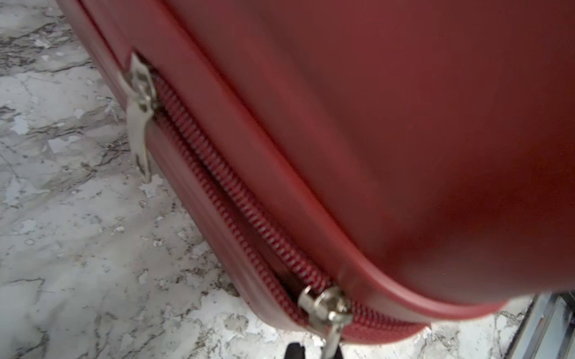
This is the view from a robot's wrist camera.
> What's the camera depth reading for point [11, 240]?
About 16.3 cm.
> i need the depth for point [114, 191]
It's about 19.0 cm away.
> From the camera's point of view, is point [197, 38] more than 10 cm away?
no
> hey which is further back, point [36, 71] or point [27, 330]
Point [36, 71] is further.
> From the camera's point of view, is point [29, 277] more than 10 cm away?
yes
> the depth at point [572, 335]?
I'd say 26.5 cm.
